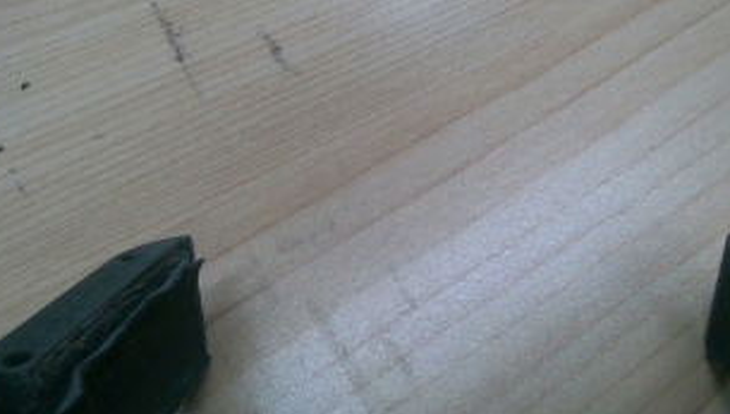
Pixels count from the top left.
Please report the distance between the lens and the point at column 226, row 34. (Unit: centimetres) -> 13.5 cm
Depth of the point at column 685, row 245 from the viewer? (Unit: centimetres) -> 10.2 cm
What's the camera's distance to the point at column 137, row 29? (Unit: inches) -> 5.4 in
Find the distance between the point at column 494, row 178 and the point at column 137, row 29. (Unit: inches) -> 3.8 in
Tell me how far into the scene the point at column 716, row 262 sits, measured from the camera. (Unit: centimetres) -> 10.0 cm
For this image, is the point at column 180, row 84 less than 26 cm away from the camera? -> yes
